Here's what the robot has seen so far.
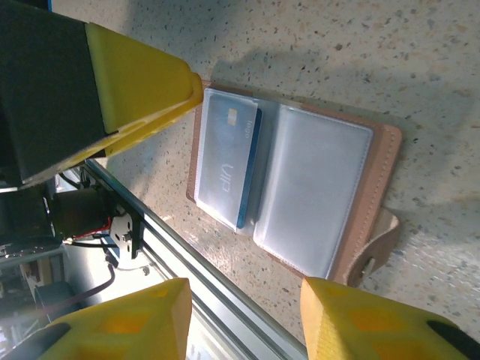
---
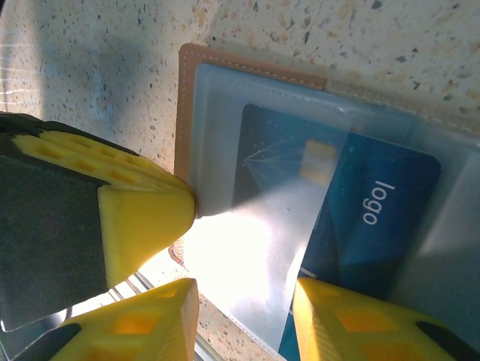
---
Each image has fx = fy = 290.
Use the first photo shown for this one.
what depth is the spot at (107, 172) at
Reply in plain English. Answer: 42.6 cm from the camera.
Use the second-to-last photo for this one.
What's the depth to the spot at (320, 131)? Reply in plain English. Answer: About 15.7 cm from the camera.
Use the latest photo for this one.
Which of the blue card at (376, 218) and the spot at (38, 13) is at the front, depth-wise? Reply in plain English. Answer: the blue card at (376, 218)
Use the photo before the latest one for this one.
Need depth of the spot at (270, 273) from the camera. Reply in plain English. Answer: Looks like 21.6 cm.
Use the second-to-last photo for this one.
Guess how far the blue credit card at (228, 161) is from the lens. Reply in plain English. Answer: Around 20.9 cm.
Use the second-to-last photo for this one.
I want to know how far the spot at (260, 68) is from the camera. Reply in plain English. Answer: I'd estimate 19.4 cm.
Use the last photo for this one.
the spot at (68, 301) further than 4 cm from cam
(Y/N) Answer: Y
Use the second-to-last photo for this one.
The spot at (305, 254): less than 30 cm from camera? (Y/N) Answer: Y
